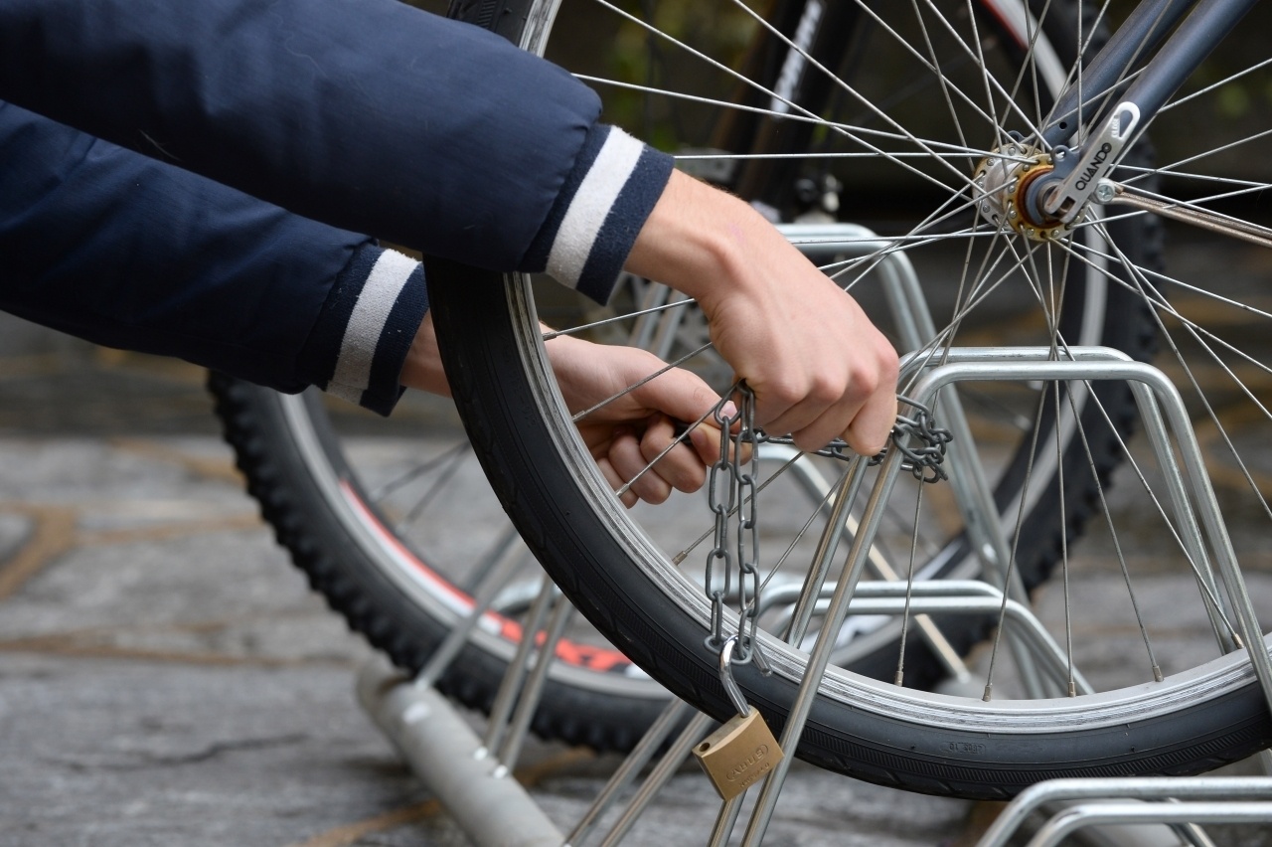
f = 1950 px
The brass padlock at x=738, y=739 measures 48 mm across.
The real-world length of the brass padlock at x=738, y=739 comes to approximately 90 mm.
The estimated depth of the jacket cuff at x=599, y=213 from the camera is 1010 mm.
